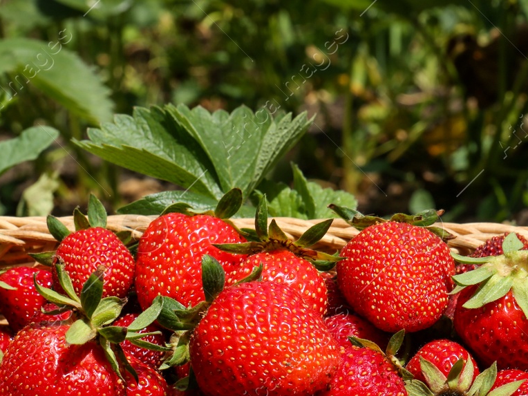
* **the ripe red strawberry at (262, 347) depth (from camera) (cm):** 34.9
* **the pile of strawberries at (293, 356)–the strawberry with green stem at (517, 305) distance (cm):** 6.7
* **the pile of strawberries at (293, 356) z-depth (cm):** 35.0
